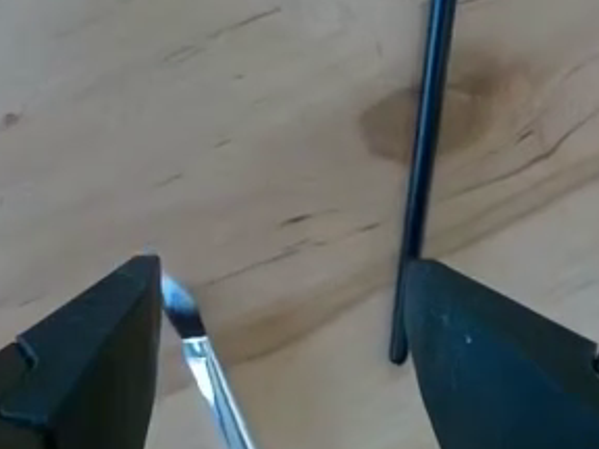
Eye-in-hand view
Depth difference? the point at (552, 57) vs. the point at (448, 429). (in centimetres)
5.8

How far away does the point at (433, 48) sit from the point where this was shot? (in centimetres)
14.0

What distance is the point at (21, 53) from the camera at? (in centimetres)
12.1

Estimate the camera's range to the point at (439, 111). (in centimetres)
14.3

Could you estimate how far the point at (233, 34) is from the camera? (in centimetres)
13.0

